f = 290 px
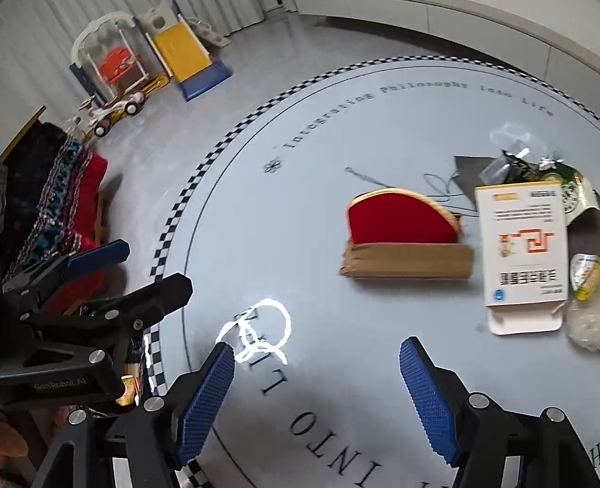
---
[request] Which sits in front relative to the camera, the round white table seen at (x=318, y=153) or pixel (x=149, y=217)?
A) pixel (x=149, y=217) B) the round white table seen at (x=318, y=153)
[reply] B
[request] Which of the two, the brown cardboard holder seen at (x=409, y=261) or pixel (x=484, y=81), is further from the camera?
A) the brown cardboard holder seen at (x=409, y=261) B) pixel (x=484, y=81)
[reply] B
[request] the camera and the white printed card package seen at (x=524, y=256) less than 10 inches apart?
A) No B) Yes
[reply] B
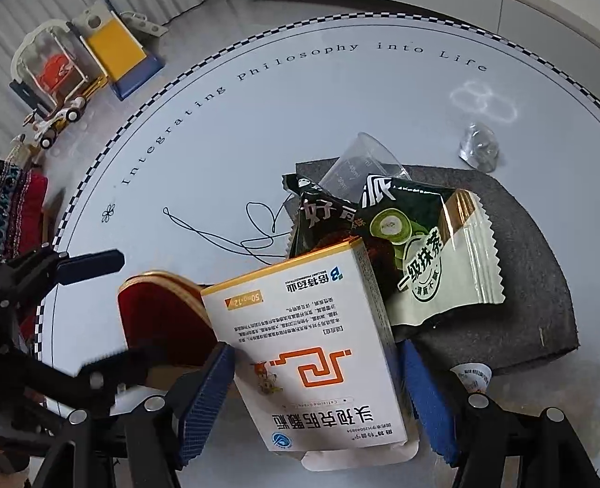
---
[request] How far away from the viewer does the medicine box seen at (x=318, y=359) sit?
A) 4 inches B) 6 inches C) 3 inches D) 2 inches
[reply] A
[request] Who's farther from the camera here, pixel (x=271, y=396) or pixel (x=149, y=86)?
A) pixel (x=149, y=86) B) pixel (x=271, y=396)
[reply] A
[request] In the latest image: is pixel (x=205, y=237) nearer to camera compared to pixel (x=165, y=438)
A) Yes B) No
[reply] B
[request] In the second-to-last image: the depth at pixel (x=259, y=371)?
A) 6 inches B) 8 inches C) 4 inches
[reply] B
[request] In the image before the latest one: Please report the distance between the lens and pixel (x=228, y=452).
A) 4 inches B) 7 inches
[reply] B
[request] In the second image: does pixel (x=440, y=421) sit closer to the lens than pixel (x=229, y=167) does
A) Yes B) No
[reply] A
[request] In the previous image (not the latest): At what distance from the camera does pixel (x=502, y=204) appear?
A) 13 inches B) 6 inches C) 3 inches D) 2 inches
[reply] B
